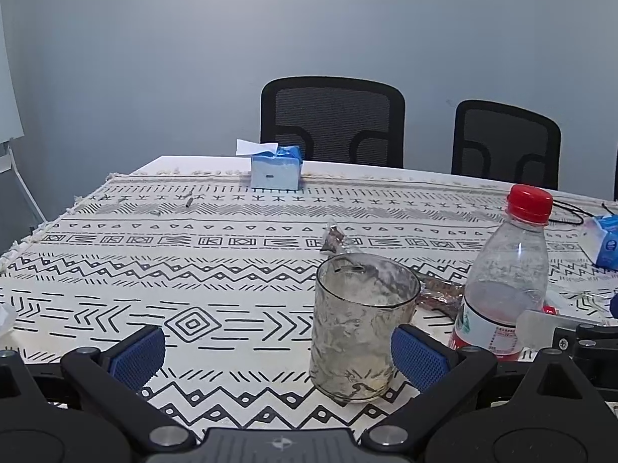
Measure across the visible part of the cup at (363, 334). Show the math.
Actual size ~ 11.8 cm
Endpoints: (358, 401), (370, 254)
Size in pixels = sqrt((370 - 358)**2 + (401 - 254)**2) = 147 px
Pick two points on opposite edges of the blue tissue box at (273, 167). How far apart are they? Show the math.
Actual size ~ 10.2 cm
Endpoints: (250, 167), (300, 168)
Size in pixels = sqrt((300 - 250)**2 + (168 - 167)**2) = 50 px
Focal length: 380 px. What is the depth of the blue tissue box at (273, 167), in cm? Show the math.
Depth = focal length * actual size / size in pixels = 380 * 10.2 / 50 = 77.5 cm
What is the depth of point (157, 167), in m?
0.935
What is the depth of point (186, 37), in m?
1.582
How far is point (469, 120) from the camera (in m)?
1.129
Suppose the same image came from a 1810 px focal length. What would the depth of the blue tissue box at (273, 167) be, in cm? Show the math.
Depth = focal length * actual size / size in pixels = 1810 * 10.2 / 50 = 369.2 cm
